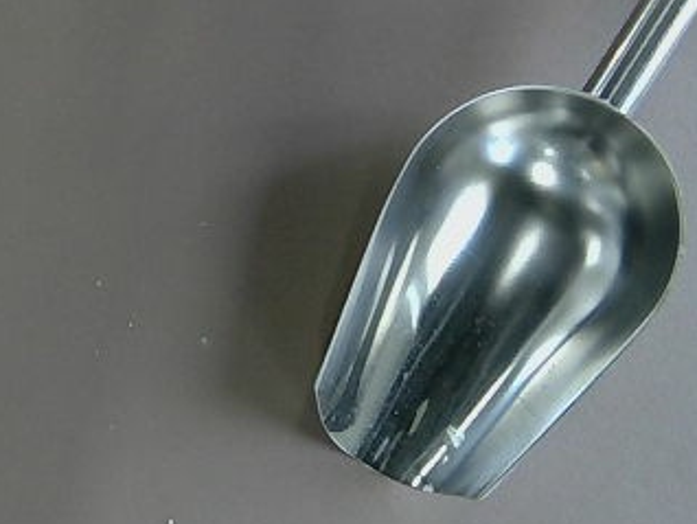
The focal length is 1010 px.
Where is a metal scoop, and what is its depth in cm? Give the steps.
Location: (522, 253)
Endpoints: (449, 114), (680, 230)
Size in the image = √((680 − 449)² + (230 − 114)²) = 258 px
Real size ≈ 8.5 cm
Distance = focal length × real size ÷ size in the image = 1010 × 8.5 ÷ 258 = 33.3 cm
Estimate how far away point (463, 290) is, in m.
0.35
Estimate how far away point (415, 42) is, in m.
0.39
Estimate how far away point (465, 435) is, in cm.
34.7
